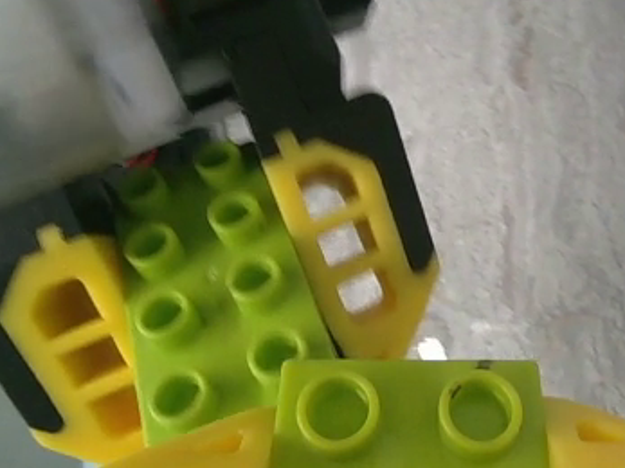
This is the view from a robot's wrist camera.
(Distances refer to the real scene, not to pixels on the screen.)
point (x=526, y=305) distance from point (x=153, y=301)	189mm
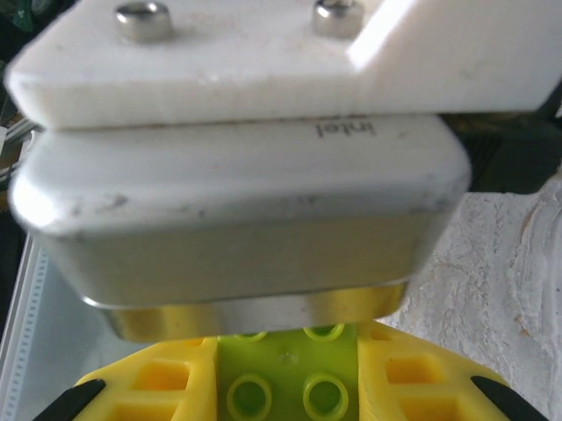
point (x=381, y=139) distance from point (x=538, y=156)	22mm
